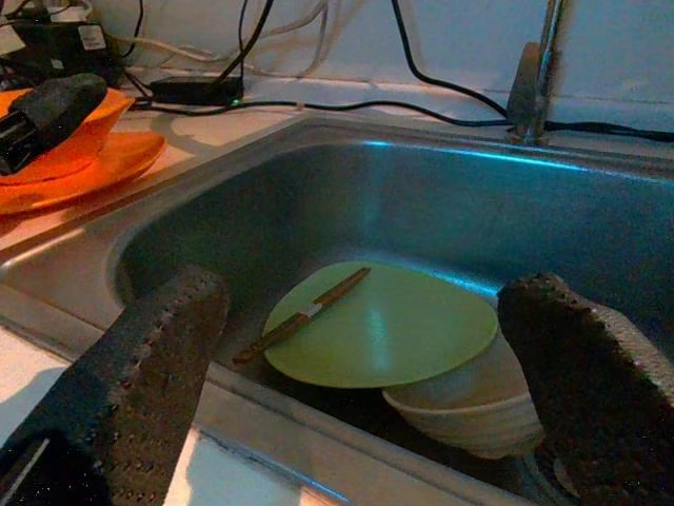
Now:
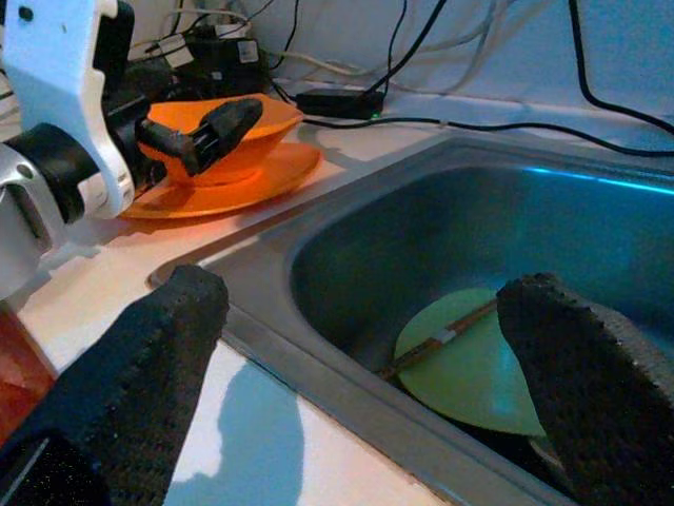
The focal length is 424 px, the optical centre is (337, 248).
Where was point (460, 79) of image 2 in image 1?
[312, 62]
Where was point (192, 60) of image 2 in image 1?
[23, 47]
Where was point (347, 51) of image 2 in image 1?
[199, 35]
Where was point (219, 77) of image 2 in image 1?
[60, 66]
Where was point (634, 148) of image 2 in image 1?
[465, 119]
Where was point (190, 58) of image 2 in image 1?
[20, 44]
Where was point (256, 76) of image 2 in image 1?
[106, 65]
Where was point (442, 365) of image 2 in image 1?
[309, 338]
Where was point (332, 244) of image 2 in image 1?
[174, 229]
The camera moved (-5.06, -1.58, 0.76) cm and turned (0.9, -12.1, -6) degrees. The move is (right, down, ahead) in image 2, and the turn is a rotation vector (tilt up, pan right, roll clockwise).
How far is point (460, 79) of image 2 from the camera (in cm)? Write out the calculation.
Same point in image 1: (312, 62)
Lens distortion: small
Corrected for the turn = (312, 62) rotated by (-0.9, 12.1, 6) degrees = (421, 70)
Disparity in x = 421 - 460 = -39 px
Pixels from centre = 421 - 337 = 84 px
Depth = (focal length * move right - pixels from centre * move ahead) / disparity = (424 * (-5.06) - 84 * 0.76) / (-39) = (-2145.44 - 63.84) / (-39) = -2209.28 / (-39) = 56.6 cm
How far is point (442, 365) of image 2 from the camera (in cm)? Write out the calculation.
Same point in image 1: (309, 338)
Lens distortion: small
Corrected for the turn = (309, 338) rotated by (-0.9, 12.1, 6) degrees = (389, 347)
Disparity in x = 389 - 442 = -53 px
Pixels from centre = 389 - 337 = 52 px
Depth = (focal length * move right - pixels from centre * move ahead) / disparity = (424 * (-5.06) - 52 * 0.76) / (-53) = (-2145.44 - 39.52) / (-53) = -2184.96 / (-53) = 41.2 cm
